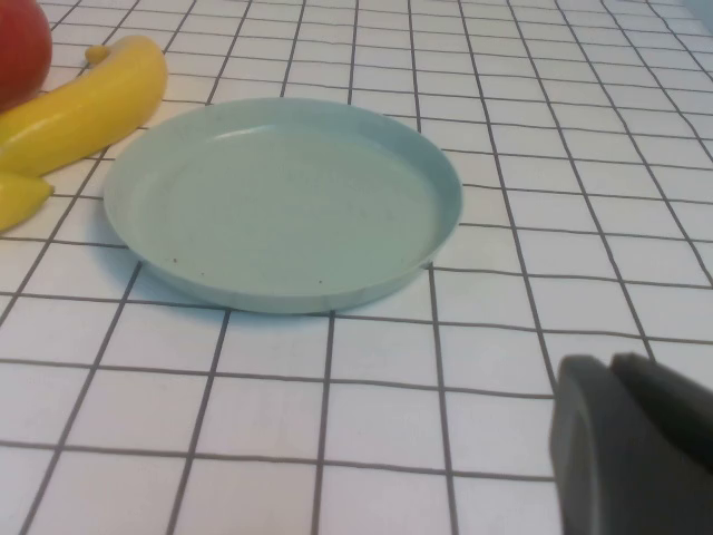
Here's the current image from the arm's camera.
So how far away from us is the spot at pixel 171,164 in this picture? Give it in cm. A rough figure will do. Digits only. 40
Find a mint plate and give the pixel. 280,201
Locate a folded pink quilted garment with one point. not in this picture
